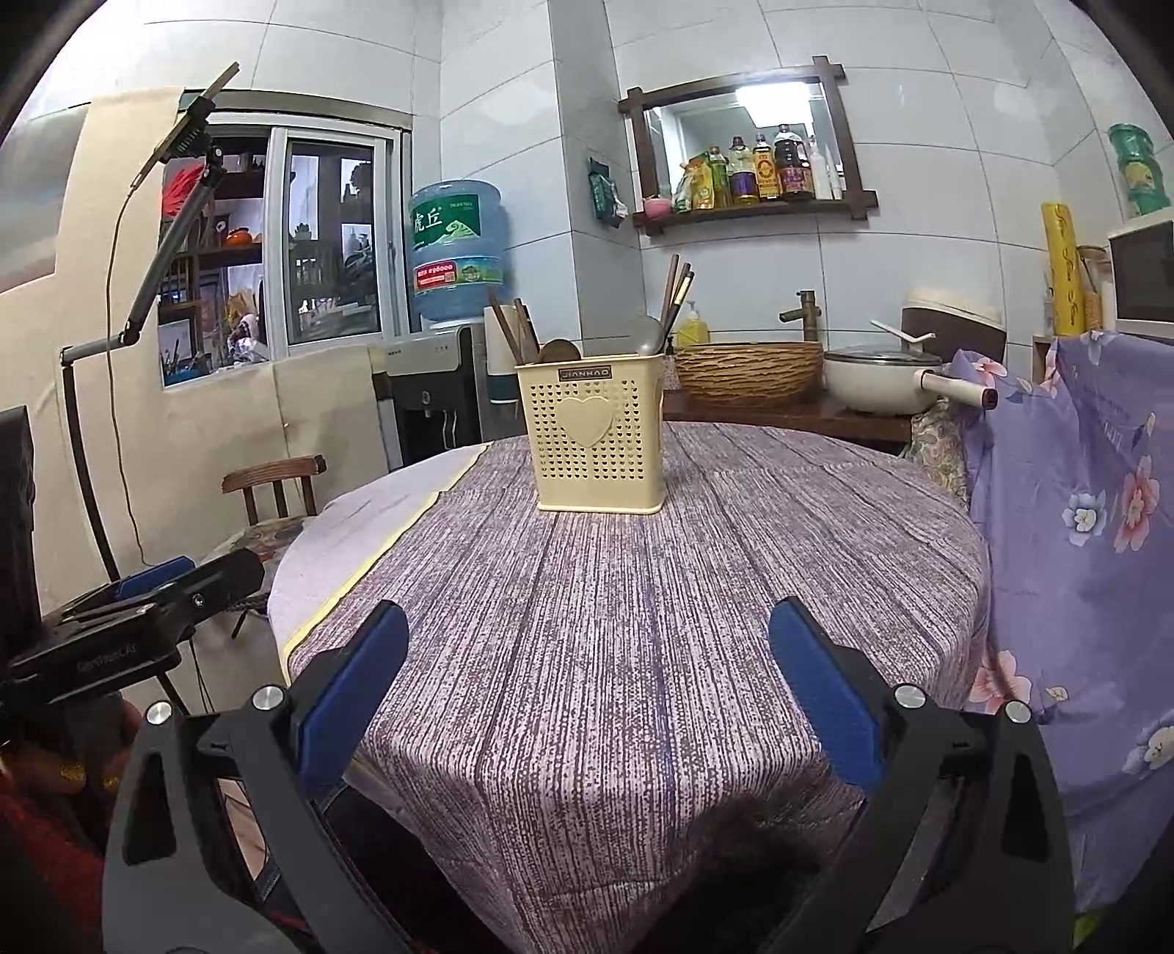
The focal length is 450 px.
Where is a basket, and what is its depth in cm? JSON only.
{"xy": [593, 415], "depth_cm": 42.8}
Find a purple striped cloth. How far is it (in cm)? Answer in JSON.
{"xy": [588, 717], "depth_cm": 19.8}
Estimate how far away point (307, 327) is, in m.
1.010
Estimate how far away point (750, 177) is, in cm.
103.0
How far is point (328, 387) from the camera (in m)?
1.031
